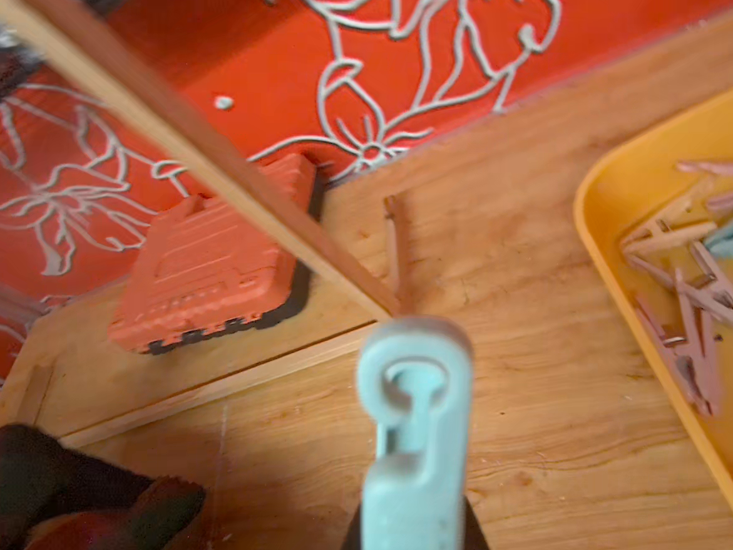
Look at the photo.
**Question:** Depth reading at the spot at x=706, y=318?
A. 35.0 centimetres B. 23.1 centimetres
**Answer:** B

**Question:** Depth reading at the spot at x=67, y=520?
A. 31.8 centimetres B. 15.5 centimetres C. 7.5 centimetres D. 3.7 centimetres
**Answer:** A

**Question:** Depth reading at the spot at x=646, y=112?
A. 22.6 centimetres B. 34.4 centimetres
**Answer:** B

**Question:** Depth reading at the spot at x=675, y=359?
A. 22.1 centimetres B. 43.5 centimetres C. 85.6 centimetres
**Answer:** A

